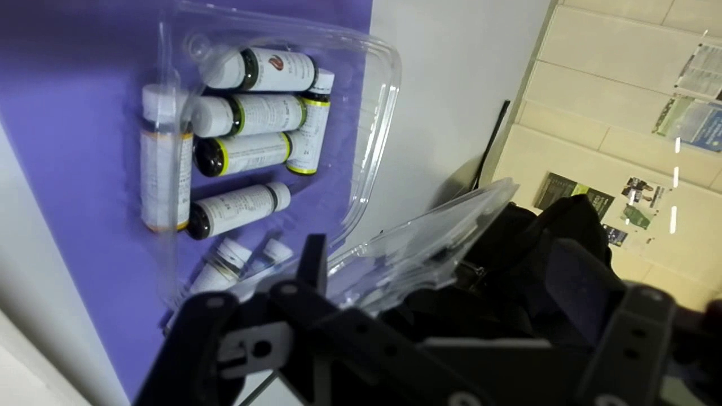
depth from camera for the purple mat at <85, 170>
That's 0.20 m.
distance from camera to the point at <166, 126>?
0.20 m or so.
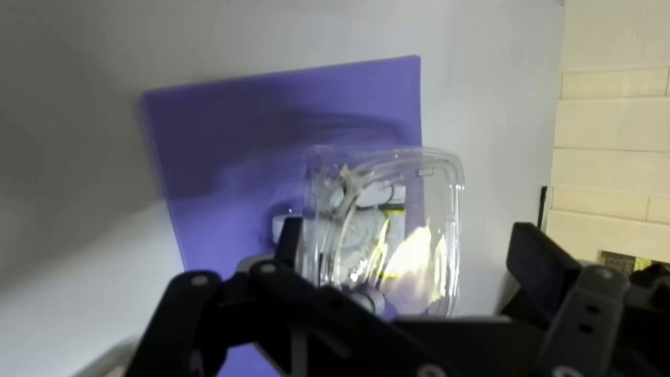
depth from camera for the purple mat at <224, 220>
That's 0.21 m.
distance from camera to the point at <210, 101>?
0.20 m or so.
